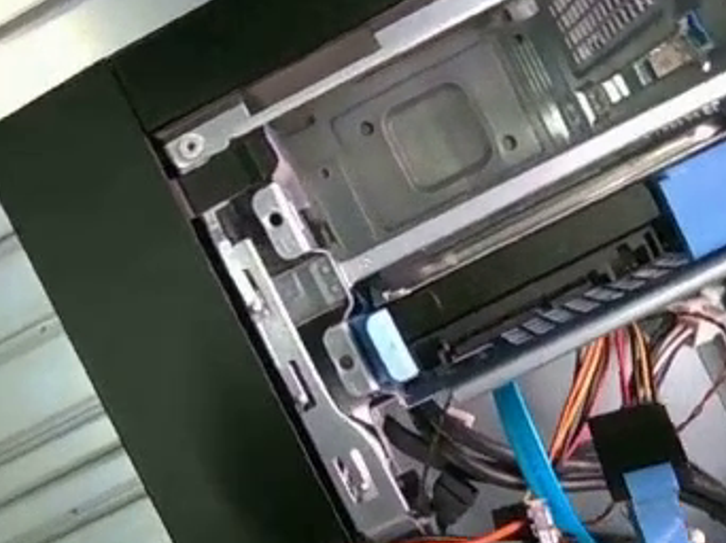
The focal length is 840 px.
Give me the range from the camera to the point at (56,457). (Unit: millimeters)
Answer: 351 mm
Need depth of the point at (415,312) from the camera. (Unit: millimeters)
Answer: 195 mm
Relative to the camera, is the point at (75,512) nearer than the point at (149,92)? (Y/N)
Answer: N
